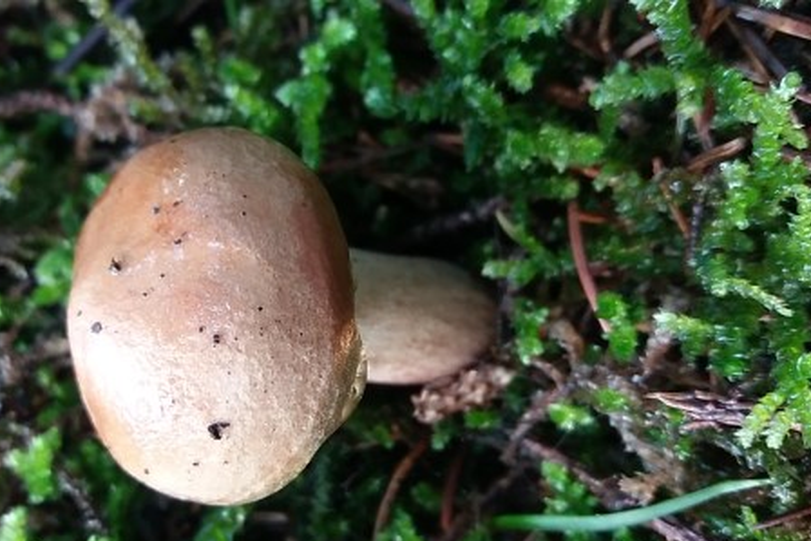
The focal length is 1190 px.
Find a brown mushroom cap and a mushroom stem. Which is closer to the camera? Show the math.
Brown mushroom cap: at (216, 317), depth: about 15.6 cm
Mushroom stem: at (419, 317), depth: about 18.9 cm
Compare the depths: 15.6 < 18.9
Answer: brown mushroom cap
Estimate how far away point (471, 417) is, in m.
0.193
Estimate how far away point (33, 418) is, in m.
0.209
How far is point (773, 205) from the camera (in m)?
0.167
